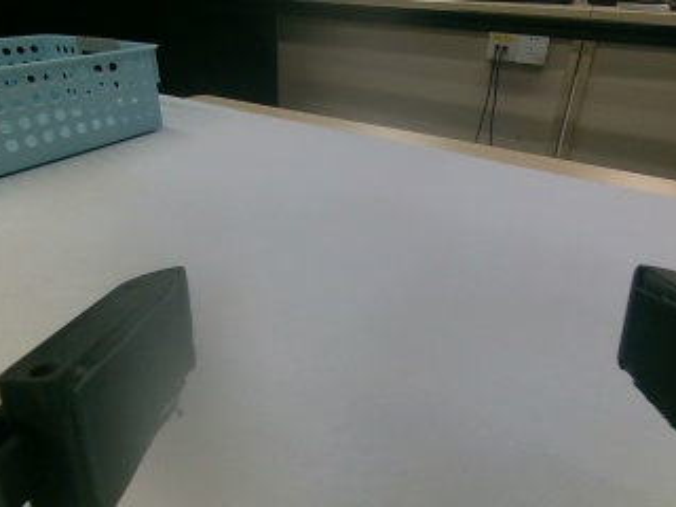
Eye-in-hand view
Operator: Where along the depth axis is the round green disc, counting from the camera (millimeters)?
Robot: no round green disc in view
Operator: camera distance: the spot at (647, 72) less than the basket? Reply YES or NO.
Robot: NO
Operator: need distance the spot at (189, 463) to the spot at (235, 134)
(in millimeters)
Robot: 378
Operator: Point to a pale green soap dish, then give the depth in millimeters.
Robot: not in view
